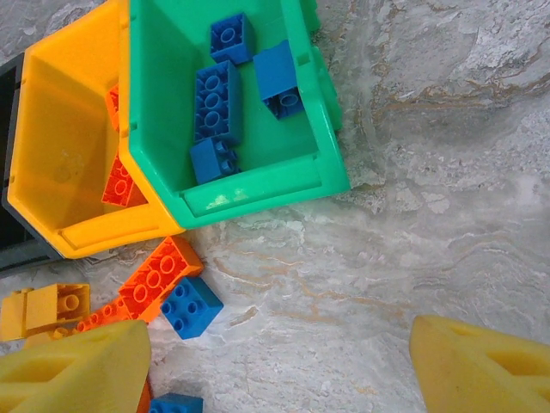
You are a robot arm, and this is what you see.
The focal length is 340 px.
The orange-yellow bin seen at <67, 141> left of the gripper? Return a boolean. true
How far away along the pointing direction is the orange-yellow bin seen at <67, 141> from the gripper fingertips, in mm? 223 mm
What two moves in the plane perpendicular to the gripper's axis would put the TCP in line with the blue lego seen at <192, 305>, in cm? left: 6 cm, down: 9 cm
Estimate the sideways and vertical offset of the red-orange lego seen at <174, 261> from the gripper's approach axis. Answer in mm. left: 76 mm, down: 72 mm
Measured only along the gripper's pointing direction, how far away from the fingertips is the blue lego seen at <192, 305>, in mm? 113 mm
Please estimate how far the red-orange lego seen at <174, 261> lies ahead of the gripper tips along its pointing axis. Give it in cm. 14 cm
